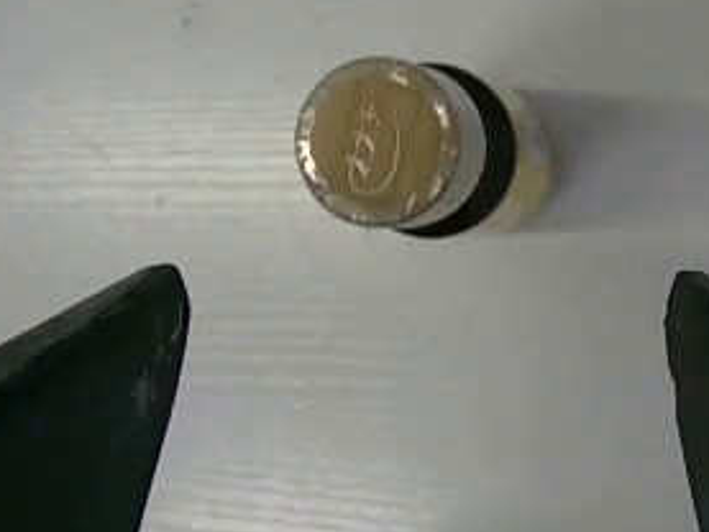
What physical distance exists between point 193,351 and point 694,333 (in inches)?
8.77

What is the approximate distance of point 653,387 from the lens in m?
0.296

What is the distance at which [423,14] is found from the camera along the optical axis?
0.301m

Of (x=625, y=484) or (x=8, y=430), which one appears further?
(x=625, y=484)

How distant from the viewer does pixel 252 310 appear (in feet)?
1.060

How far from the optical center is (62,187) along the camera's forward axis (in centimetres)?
33.4

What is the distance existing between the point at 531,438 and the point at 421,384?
3.7cm

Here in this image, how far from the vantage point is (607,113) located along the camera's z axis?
0.291m

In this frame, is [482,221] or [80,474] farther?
[482,221]

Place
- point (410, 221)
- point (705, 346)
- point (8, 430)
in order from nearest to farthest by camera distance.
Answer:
1. point (8, 430)
2. point (705, 346)
3. point (410, 221)

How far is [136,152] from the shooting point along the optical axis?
1.073ft

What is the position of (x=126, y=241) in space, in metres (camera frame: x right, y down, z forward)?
(-0.072, -0.008, 0.331)

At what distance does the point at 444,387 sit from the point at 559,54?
107 millimetres

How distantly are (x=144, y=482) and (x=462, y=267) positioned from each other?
18.0 cm

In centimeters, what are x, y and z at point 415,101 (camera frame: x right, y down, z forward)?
(1.0, -2.6, 15.5)

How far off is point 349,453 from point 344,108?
0.182 m

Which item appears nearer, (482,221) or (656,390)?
(482,221)

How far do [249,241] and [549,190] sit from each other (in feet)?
0.318

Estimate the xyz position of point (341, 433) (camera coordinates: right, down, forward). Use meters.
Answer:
(-0.003, 0.051, 0.320)

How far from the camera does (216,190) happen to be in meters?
0.322

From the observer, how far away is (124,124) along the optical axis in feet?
1.073

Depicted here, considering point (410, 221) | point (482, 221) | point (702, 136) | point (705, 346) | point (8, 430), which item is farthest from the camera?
point (702, 136)

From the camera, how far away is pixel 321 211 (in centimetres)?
31.5
